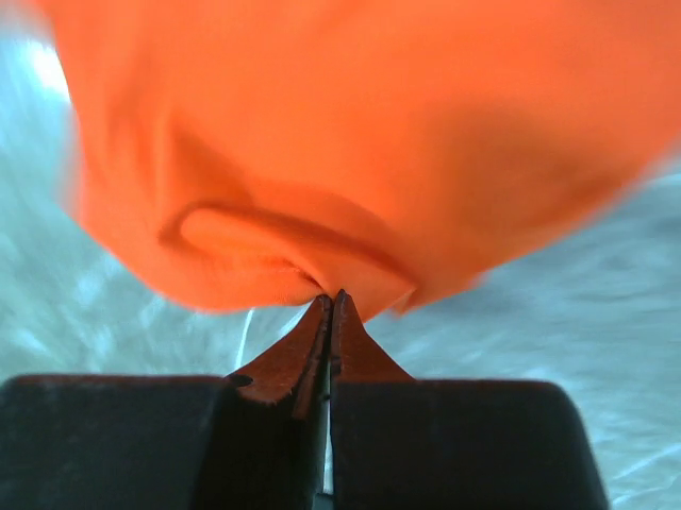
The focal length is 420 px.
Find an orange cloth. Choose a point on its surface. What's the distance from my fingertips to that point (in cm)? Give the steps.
Where the fingertips would meet: at (334, 304), depth ≈ 14.9 cm
Orange cloth: at (287, 151), depth ≈ 17.4 cm
Forward = object depth − fingertip depth = 17.4 − 14.9 = 2.5 cm
Right of the fingertips ≈ -2.0 cm
Down from the fingertips ≈ -6.1 cm
Distance = √(forward² + right² + down²) = √(2.5² + (-2.0)² + (-6.1)²) = 6.9 cm
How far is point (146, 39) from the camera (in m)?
0.15
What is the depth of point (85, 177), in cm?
17.8
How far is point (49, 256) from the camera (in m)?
0.19
